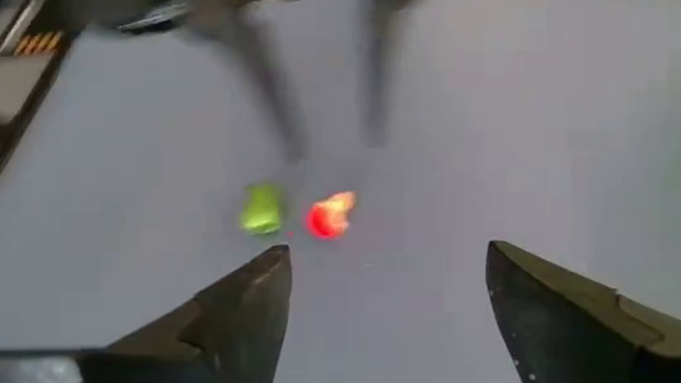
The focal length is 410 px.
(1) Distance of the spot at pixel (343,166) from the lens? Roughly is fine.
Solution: roughly 32 cm
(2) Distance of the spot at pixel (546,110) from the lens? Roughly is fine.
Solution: roughly 31 cm
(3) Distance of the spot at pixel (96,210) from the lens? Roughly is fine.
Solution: roughly 35 cm
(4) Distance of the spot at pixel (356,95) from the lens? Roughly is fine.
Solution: roughly 36 cm
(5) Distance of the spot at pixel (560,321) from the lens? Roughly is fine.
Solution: roughly 7 cm
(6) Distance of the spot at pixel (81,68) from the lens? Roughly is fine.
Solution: roughly 45 cm
